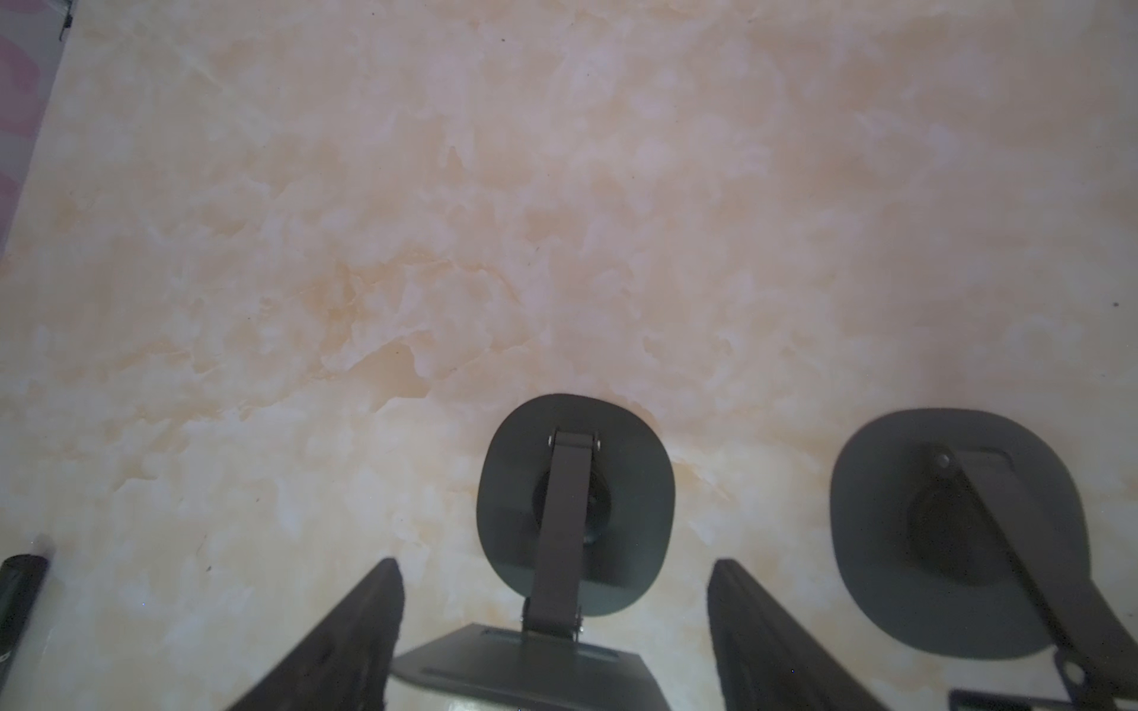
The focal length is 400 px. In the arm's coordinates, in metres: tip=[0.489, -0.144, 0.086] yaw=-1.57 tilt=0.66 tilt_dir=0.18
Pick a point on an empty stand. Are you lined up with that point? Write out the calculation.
Empty stand: at (575, 504)
Where the gripper would land, going straight down: (566, 542)
Offset right in the picture ~ 0.002 m
Offset up in the picture ~ 0.009 m
Picture right, in the arm's axes = (cos(yaw), sin(yaw)) = (cos(-1.57), sin(-1.57)) = (0.001, -1.000)
Picture up, in the arm's axes = (-sin(yaw), cos(yaw)) = (1.000, 0.001)
Move = offset right * picture right + offset up * picture up = 0.002 * (0.001, -1.000) + 0.009 * (1.000, 0.001) = (0.009, -0.002) m
Target = tip + move = (0.489, -0.144) + (0.009, -0.002) = (0.498, -0.146) m
Length of the move = sqrt(0.009**2 + (-0.002)**2) = 0.009 m
Lined up (within 0.02 m)? 0.009 < 0.02, so yes
